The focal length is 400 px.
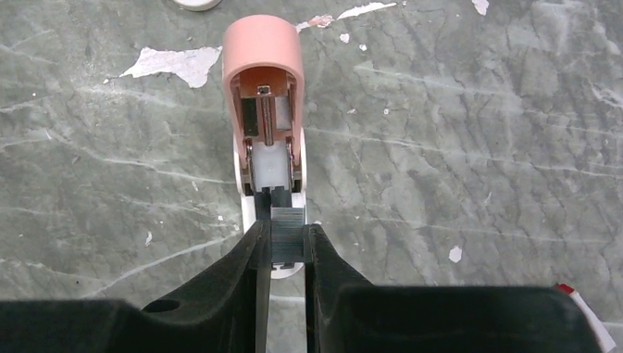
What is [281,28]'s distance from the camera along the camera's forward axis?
10.5 centimetres

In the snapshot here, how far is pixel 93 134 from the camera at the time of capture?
16.6 centimetres

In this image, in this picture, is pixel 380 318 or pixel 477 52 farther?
pixel 477 52

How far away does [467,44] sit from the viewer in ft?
0.574

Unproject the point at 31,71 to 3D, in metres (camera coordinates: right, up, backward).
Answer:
(-0.114, 0.042, -0.160)

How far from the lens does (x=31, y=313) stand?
0.033 m

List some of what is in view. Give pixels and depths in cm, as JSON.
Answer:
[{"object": "open salmon-pink mini stapler", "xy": [264, 72], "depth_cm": 10.7}]

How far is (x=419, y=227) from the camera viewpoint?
0.187m

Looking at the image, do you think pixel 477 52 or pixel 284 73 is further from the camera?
pixel 477 52

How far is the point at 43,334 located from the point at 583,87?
217mm

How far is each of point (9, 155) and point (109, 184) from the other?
42 millimetres

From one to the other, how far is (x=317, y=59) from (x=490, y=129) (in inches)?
3.31

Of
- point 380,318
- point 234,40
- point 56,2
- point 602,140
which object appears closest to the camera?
point 380,318

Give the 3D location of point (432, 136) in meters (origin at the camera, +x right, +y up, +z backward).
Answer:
(0.054, 0.018, -0.180)

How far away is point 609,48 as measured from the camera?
0.595 ft

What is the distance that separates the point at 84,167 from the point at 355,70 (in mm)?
122

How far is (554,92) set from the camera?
182mm

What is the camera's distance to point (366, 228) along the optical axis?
0.185 meters
